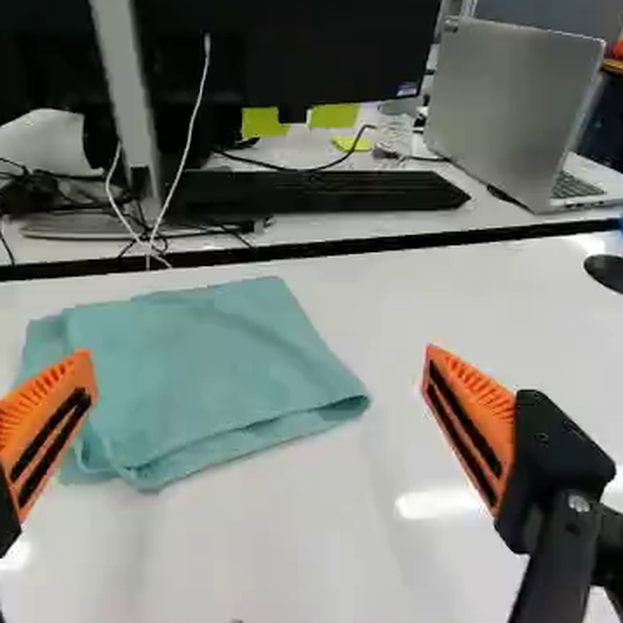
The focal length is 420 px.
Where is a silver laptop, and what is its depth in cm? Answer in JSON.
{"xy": [514, 87], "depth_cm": 59.7}
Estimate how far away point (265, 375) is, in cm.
34.6
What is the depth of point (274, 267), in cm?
50.5
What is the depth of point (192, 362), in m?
0.36
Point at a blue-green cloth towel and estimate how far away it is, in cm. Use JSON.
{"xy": [213, 375], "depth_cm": 34.6}
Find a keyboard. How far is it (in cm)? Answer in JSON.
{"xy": [209, 192], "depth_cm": 58.9}
